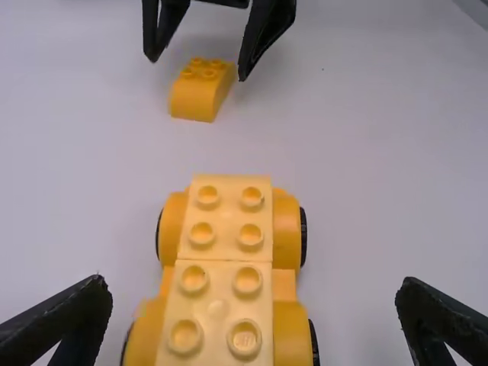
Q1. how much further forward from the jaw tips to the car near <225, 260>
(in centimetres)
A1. 0.7 cm

